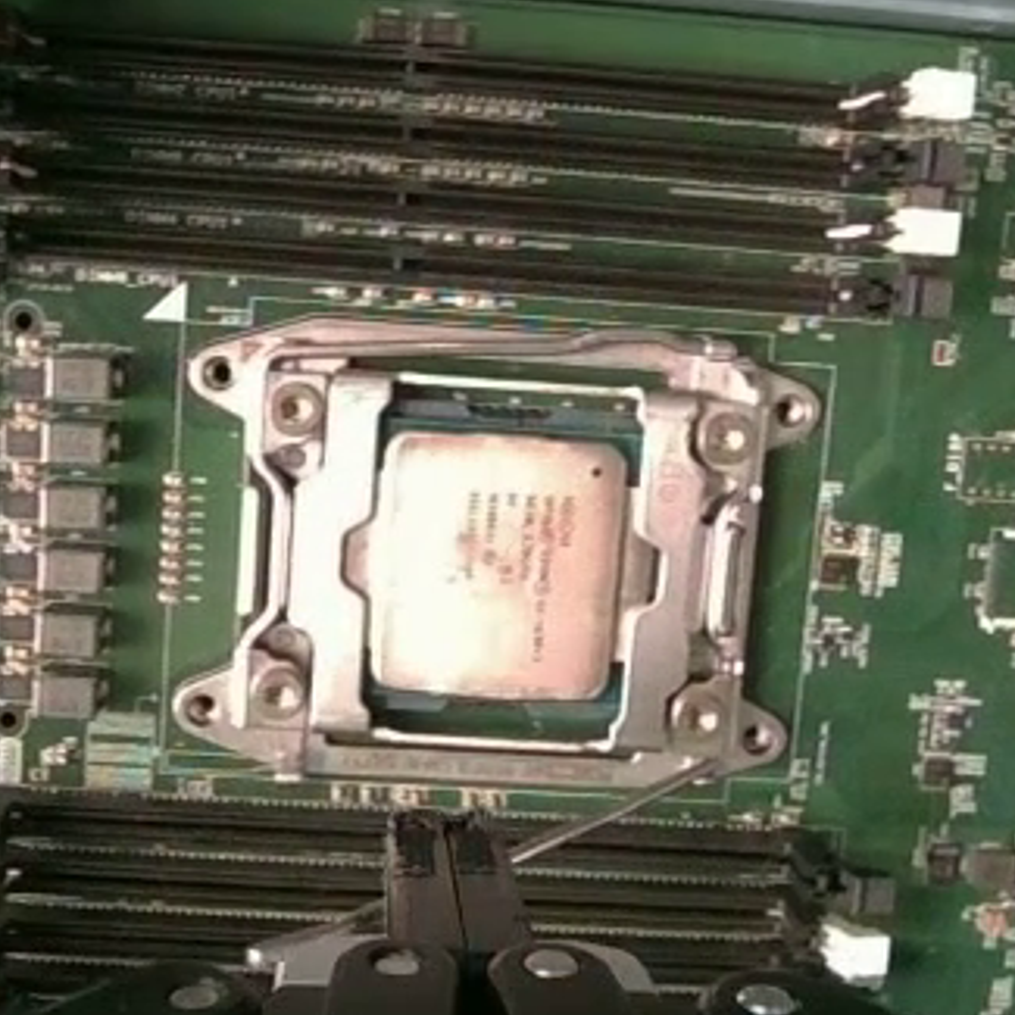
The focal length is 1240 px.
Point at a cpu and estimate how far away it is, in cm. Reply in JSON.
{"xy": [501, 560], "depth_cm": 20.3}
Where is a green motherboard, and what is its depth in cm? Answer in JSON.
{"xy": [1013, 470], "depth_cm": 21.2}
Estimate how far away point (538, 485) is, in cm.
20.2
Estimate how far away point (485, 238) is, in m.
0.205
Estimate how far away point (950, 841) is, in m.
0.219
